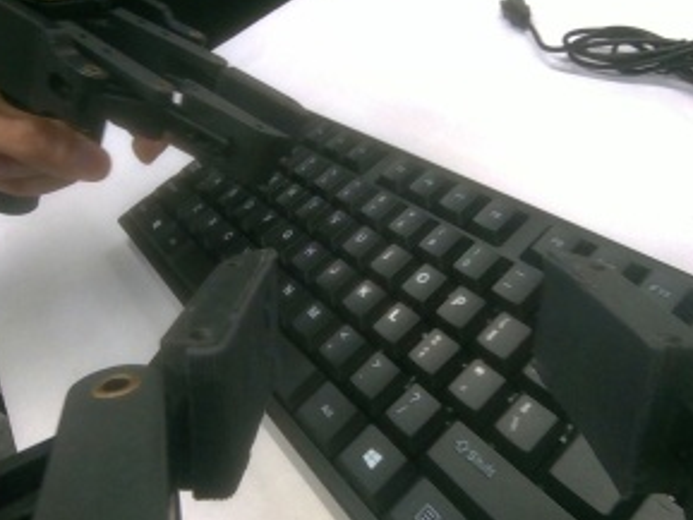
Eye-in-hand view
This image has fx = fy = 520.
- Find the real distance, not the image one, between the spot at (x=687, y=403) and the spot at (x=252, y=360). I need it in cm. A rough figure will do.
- 6 cm.
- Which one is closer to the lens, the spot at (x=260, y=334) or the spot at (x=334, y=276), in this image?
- The spot at (x=260, y=334).
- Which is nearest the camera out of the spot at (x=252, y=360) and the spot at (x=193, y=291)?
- The spot at (x=252, y=360).
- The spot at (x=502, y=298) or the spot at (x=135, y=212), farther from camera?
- The spot at (x=135, y=212).
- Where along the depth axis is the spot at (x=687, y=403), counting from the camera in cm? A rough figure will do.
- 6 cm.
